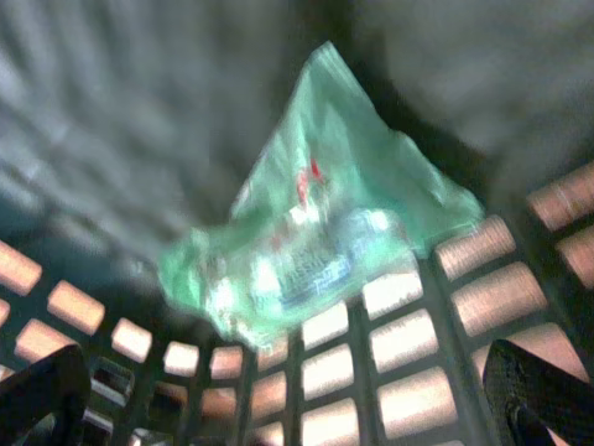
Question: Is point (79, 377) farther from the camera than point (500, 120), or is it the other way around?
Answer: Of point (79, 377) and point (500, 120), the one sitting further away is point (500, 120).

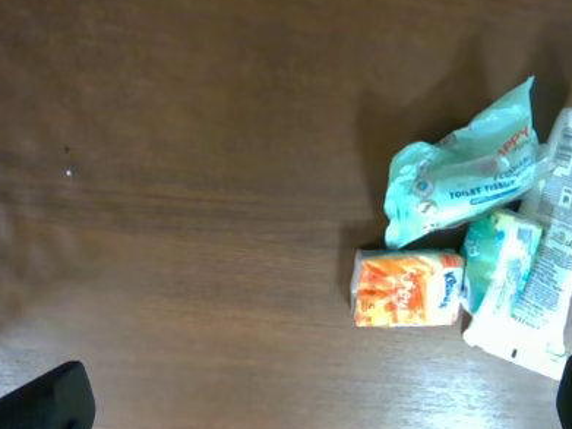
Question: Is point (457, 142) farther from the camera than point (220, 341), or is it the other way around?
Answer: Of point (457, 142) and point (220, 341), the one sitting further away is point (220, 341).

